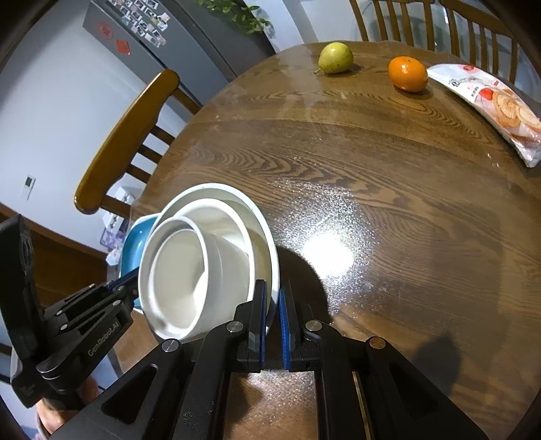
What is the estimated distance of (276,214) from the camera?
0.225 m

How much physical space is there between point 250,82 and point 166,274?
1.423 ft

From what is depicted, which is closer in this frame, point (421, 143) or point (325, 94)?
point (421, 143)

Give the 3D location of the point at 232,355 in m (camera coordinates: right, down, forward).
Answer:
(-0.014, 0.047, 0.069)

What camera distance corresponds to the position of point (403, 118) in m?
0.194

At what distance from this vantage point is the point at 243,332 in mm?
78

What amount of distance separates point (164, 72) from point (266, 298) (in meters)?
0.626

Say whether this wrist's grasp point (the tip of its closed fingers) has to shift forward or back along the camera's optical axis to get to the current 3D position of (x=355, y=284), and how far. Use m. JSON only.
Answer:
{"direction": "forward", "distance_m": 0.036}

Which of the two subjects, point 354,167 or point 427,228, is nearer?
point 427,228

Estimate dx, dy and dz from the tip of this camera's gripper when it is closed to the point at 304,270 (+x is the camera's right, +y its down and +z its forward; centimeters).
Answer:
(3.2, -0.1, 6.1)

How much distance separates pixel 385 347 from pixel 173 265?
0.537ft

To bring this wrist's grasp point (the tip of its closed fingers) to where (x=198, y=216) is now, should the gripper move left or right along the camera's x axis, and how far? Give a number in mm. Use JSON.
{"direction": "left", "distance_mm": 57}

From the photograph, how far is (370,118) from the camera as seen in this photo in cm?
21.6

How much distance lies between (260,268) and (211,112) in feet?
1.350

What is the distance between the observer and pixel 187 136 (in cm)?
39.9

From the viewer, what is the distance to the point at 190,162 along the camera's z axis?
346mm

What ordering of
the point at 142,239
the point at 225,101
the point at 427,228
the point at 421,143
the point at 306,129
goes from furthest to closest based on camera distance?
the point at 225,101
the point at 142,239
the point at 306,129
the point at 421,143
the point at 427,228

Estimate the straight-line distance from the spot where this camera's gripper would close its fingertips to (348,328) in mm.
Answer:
84

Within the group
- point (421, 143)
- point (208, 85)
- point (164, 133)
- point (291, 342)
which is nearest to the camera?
point (291, 342)

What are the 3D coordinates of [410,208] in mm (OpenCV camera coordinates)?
(134, -22, 163)

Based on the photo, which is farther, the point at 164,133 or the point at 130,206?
the point at 164,133

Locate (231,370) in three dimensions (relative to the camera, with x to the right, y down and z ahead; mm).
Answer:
(-14, 52, 65)

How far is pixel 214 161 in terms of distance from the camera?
311mm

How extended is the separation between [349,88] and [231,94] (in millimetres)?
267

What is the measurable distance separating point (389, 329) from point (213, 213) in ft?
0.557

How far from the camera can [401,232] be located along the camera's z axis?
0.161 m

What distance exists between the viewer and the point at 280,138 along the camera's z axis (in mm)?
266
